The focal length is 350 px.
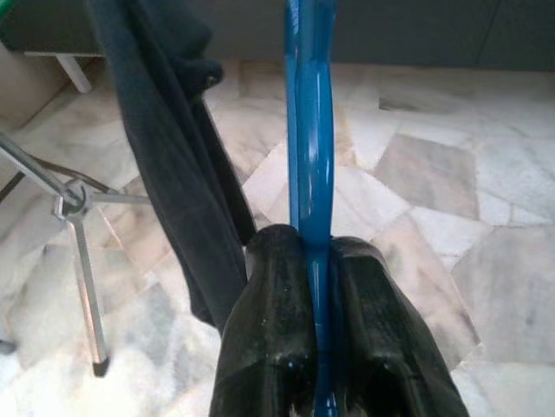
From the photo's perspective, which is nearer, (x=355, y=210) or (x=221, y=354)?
(x=221, y=354)

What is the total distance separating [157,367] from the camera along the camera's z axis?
75.7cm

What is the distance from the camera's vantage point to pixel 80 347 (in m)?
0.798

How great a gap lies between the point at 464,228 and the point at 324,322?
937 mm

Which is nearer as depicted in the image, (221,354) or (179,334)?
(221,354)

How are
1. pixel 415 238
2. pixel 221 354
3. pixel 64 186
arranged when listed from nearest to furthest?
pixel 221 354, pixel 64 186, pixel 415 238

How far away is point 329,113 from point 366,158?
40.33 inches

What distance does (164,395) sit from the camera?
721 millimetres

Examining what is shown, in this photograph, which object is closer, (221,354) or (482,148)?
(221,354)

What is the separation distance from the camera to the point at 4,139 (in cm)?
54.4

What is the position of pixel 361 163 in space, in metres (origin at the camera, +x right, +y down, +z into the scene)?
(0.248, -0.134, 1.061)

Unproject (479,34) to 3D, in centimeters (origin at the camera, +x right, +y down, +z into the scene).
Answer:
(49.3, -42.6, 85.2)

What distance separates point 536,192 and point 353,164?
0.492 metres

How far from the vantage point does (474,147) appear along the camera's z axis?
3.442 ft

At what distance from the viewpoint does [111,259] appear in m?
0.935

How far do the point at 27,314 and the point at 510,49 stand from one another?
136.3 centimetres

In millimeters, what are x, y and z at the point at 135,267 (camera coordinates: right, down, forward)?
(-374, 154, 915)

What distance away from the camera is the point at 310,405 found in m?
0.061

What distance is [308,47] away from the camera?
8.8cm

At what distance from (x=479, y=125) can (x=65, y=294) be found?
128.8cm

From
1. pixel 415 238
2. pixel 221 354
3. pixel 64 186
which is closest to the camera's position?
pixel 221 354

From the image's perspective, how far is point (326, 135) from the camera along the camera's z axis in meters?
0.085

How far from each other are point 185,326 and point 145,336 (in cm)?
9.3
